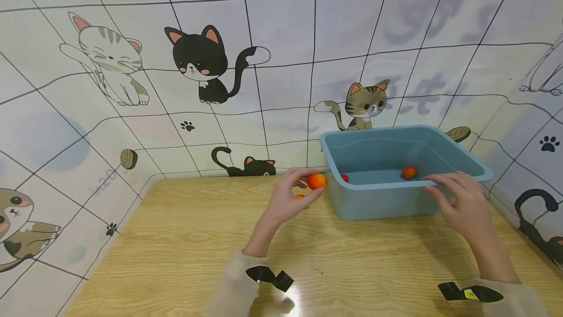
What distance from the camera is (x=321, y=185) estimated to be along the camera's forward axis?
1.326 feet

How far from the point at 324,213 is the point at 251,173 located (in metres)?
0.270

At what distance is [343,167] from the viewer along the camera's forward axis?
0.646 m

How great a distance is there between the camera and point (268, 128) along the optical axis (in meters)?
0.553

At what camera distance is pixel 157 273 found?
463 mm

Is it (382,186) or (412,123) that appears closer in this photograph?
(382,186)

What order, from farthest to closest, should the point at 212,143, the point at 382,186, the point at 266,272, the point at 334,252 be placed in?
the point at 212,143 > the point at 334,252 > the point at 382,186 > the point at 266,272

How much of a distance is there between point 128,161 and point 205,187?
8.78 inches

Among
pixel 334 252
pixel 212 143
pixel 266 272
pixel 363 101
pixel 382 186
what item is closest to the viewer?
pixel 266 272

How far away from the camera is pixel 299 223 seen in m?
0.547

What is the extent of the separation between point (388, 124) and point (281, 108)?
30.7 cm

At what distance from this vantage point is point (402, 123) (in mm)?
576

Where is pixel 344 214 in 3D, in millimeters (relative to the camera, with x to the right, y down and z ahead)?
(167, 154, 524)

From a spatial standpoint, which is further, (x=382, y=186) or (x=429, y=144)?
(x=429, y=144)

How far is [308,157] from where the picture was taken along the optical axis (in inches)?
25.59

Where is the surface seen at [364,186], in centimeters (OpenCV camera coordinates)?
(17.7, 6.2, 43.0)

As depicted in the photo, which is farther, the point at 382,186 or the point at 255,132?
the point at 255,132

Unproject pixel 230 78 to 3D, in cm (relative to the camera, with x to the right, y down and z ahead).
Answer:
(-10.0, -18.9, 43.8)

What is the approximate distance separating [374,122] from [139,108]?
605mm

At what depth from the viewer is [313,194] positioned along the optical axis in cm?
38.9

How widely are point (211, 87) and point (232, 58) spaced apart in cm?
8.6

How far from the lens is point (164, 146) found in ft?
1.951

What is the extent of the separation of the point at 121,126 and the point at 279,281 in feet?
1.780
